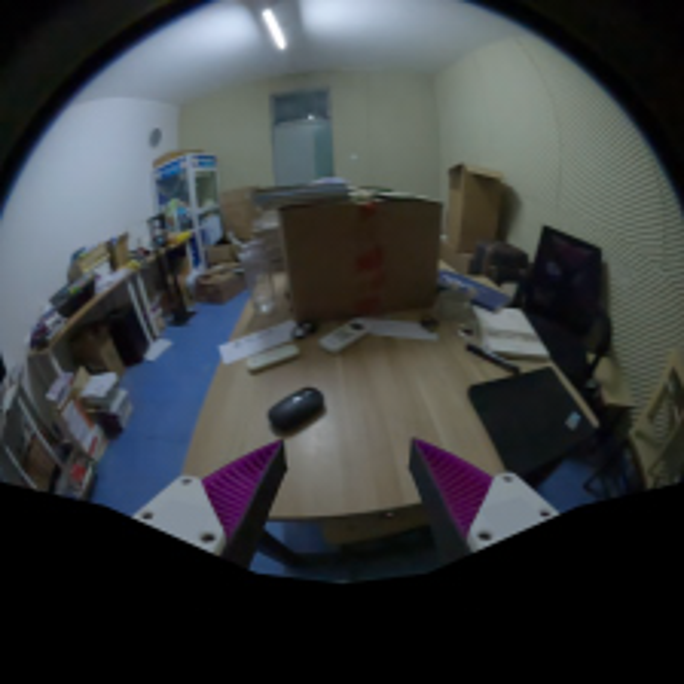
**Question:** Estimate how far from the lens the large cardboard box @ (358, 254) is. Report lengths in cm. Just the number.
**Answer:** 61.9

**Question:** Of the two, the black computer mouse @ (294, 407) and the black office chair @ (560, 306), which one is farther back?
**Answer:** black office chair

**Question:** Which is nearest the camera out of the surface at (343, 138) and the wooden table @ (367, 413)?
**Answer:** wooden table @ (367, 413)

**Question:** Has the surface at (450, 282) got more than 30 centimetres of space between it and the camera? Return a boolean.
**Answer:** True

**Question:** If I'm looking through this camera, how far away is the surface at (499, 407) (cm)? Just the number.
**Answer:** 40.8

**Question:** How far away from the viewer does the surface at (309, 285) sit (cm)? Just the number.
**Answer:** 63.8

